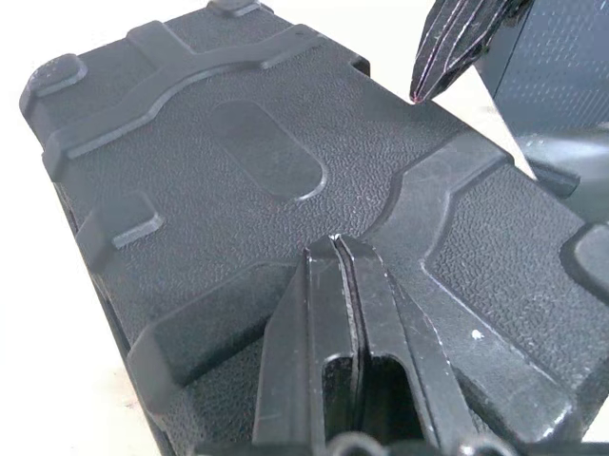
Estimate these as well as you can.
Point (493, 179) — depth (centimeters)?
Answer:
Around 13.3 centimeters
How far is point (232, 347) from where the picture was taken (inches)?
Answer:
Around 3.7 inches
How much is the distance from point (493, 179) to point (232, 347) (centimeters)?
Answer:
Around 10.5 centimeters
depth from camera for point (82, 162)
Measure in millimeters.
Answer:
Around 147 millimeters
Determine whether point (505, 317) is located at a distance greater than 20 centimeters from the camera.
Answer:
No
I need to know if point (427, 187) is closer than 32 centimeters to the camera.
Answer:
Yes
